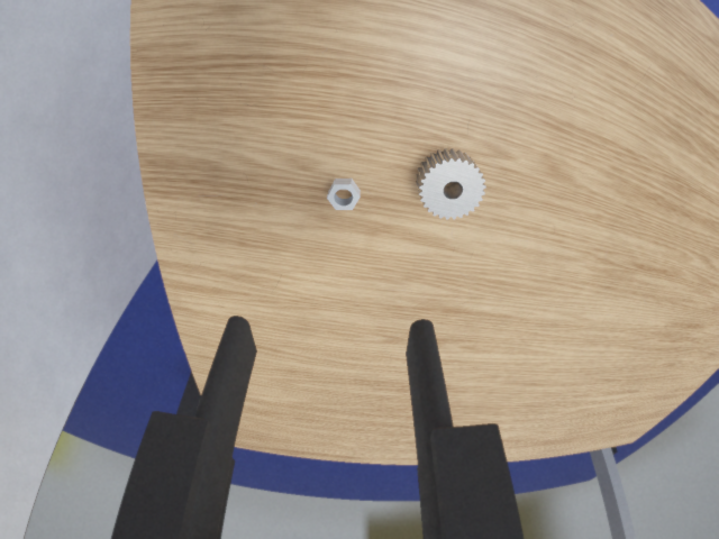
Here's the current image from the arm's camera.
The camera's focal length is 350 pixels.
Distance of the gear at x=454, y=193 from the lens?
22.3 centimetres
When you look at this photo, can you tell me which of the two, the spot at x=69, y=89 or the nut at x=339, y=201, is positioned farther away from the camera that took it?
the spot at x=69, y=89
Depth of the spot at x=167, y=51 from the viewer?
17.1 centimetres
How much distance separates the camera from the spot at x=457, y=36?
16.9 centimetres
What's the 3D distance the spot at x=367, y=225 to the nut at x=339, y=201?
3.0 centimetres
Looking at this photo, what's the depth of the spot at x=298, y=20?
16.5 centimetres
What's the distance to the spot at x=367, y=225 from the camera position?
25.6 centimetres
